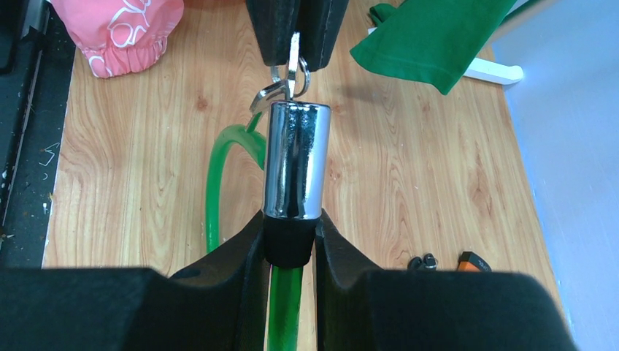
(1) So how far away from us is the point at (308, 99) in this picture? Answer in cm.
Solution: Approx. 40.0 cm
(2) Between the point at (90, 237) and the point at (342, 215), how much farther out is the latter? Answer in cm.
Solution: Approx. 11.8 cm
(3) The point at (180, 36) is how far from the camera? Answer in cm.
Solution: Approx. 34.4 cm
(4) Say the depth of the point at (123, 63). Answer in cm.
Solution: Approx. 28.9 cm
